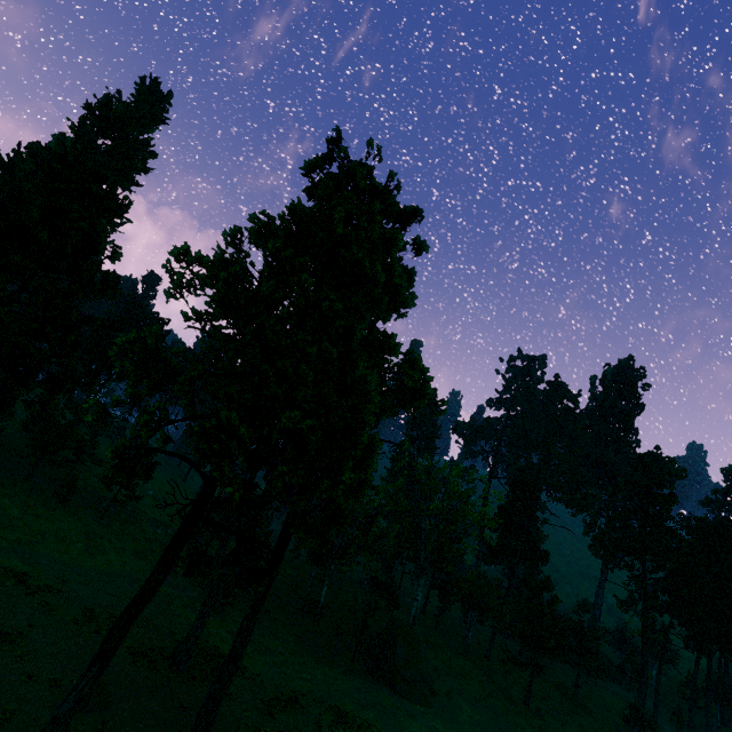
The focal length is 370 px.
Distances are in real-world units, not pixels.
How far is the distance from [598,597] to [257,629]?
62881 millimetres

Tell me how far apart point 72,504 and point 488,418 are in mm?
70046

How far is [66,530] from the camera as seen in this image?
34594 mm

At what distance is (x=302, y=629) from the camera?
41.4 meters

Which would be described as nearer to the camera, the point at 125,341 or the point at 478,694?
the point at 125,341

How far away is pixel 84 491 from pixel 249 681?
30.3 metres

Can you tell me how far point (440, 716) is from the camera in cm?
3534

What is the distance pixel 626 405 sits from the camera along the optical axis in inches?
3108

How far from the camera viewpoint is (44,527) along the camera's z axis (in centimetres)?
3309

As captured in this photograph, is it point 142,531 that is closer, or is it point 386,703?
point 386,703

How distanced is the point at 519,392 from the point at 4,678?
78.4 metres

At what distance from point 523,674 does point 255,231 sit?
206ft

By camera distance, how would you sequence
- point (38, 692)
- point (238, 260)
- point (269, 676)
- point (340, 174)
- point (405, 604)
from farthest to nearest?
point (405, 604), point (269, 676), point (38, 692), point (340, 174), point (238, 260)

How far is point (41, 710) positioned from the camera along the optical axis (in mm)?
18219

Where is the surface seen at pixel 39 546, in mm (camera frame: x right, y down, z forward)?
(-27449, 15142, 30766)

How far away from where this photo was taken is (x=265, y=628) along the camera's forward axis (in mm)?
39125

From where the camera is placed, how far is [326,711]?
2809 cm

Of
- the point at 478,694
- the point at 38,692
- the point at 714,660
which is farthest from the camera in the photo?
the point at 714,660

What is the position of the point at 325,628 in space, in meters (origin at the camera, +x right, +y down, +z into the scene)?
(-4.78, 30.91, 43.09)

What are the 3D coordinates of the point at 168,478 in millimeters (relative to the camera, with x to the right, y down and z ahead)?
(-39149, 22355, 72625)

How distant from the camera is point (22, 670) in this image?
1978 cm

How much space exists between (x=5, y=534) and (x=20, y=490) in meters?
8.00

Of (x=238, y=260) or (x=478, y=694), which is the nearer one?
(x=238, y=260)
